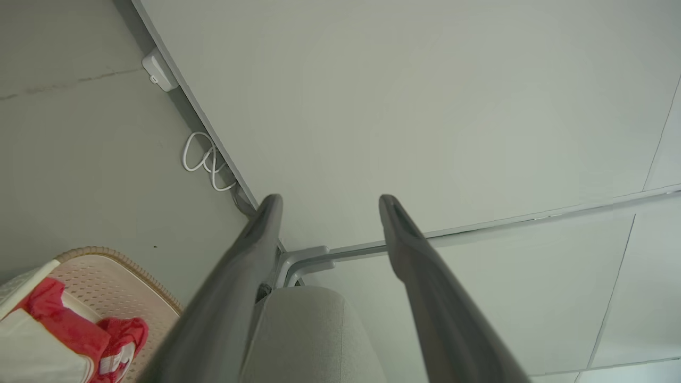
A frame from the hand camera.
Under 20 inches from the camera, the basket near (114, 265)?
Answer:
Yes
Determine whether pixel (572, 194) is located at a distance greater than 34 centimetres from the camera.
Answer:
Yes
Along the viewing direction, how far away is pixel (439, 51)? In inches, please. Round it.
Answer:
23 inches
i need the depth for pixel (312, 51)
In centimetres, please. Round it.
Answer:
61 centimetres
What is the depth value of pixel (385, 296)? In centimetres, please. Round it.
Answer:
107 centimetres
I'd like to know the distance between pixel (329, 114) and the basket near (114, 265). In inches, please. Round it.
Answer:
21 inches
